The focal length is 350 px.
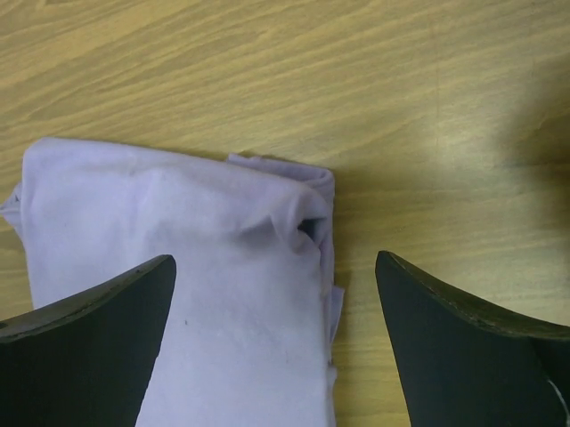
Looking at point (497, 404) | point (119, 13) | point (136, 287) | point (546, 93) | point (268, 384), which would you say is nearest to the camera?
point (497, 404)

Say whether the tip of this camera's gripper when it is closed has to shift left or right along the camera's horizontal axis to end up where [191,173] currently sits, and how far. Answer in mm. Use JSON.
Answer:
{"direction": "left", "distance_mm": 51}

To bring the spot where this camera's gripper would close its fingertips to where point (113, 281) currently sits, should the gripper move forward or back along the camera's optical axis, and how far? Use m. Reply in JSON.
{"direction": "back", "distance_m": 0.040}

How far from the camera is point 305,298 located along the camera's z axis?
19.9cm

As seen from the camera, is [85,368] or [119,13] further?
[119,13]

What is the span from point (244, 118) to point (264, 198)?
68 millimetres

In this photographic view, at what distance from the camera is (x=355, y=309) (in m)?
0.224

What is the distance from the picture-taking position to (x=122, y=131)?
25.6 cm

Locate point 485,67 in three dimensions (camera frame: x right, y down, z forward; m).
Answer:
(0.105, -0.078, 0.183)

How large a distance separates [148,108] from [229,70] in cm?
6.7

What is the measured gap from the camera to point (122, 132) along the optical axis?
25.7 centimetres

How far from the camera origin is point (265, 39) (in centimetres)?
21.5

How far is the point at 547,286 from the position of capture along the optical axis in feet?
0.623

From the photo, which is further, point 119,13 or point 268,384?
point 119,13

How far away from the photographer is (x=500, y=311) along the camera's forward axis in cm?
8.4

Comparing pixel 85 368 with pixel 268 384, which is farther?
pixel 268 384

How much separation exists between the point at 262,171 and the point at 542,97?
15.5cm

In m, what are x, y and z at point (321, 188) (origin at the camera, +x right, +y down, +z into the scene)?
(0.021, -0.016, 0.207)

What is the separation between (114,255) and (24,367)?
19.6 cm

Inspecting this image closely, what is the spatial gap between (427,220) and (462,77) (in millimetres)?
79

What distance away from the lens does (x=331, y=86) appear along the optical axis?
208 mm

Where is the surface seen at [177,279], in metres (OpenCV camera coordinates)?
(-0.070, 0.041, 0.227)

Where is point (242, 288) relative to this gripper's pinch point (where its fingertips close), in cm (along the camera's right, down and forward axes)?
(-2.1, 2.5, 6.3)

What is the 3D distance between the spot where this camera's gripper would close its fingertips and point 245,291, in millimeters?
71

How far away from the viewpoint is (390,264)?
130 mm

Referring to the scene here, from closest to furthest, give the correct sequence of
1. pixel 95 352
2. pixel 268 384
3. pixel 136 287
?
pixel 95 352
pixel 136 287
pixel 268 384

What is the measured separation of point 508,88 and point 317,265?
5.38 inches
